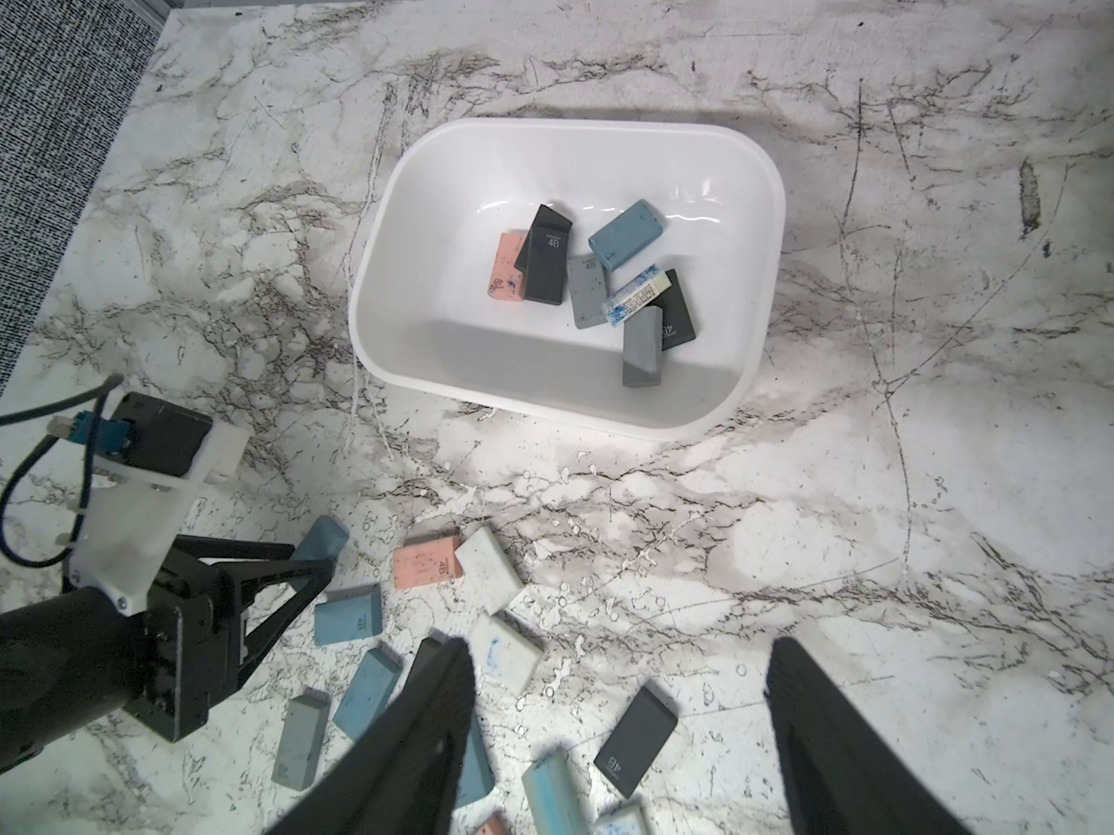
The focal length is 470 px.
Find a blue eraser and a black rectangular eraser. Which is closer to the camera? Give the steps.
Blue eraser: pixel (633, 230), depth ≈ 31.1 cm
Black rectangular eraser: pixel (647, 723), depth ≈ 25.7 cm
Comparison: 25.7 < 31.1
Closer to the camera: black rectangular eraser
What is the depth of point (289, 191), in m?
0.42
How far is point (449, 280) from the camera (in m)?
0.35
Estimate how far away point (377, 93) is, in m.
0.42
